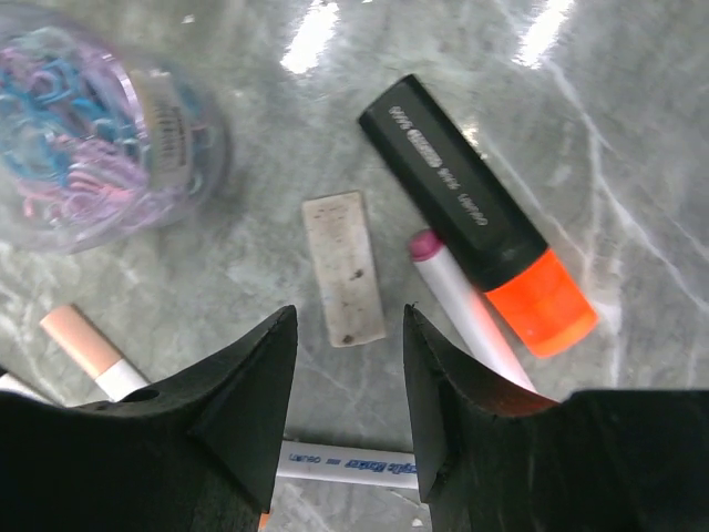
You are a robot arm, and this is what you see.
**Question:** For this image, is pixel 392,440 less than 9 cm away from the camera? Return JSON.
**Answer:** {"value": false}

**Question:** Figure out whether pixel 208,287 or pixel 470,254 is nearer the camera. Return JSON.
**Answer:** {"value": "pixel 470,254"}

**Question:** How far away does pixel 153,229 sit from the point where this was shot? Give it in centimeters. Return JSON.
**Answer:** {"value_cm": 16.3}

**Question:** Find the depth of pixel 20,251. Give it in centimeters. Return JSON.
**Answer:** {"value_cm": 16.8}

